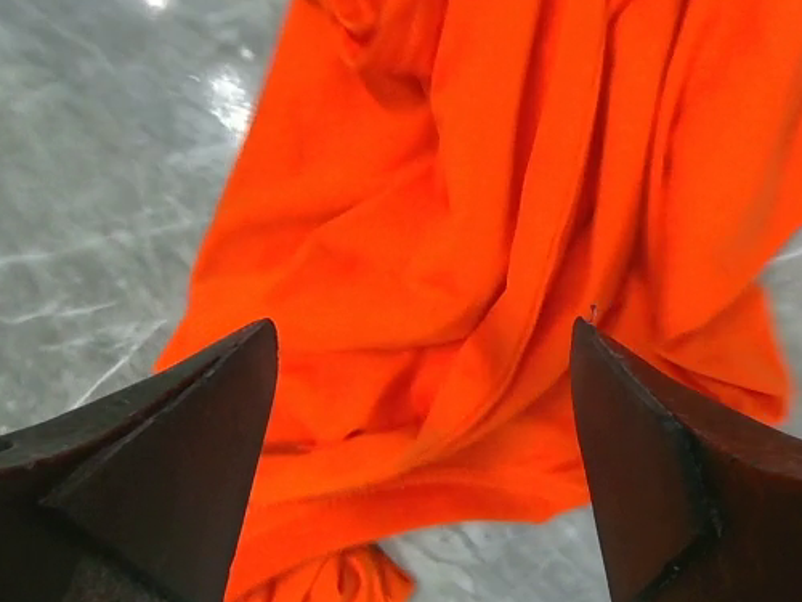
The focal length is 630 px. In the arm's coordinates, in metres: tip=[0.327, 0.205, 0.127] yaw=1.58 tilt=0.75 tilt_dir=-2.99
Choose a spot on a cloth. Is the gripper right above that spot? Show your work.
Cloth: at (542, 108)
Spot straight below the gripper: (458, 281)
Gap right in the picture: about 0.029 m
Gap up in the picture: about 0.060 m
Picture right, in the arm's axes = (cos(yaw), sin(yaw)) = (cos(1.58), sin(1.58)) = (-0.009, 1.000)
Picture up, in the arm's axes = (-sin(yaw), cos(yaw)) = (-1.000, -0.009)
Move = gap right * picture right + gap up * picture up = 0.029 * (-0.009, 1.000) + 0.060 * (-1.000, -0.009) = (-0.060, 0.028) m
Target = tip + move = (0.327, 0.205) + (-0.060, 0.028) = (0.267, 0.233) m
Distance to move = sqrt((-0.060)^2 + 0.028^2) = 0.066 m
Lined up (within 0.02 m)? 0.066 >= 0.02, so no
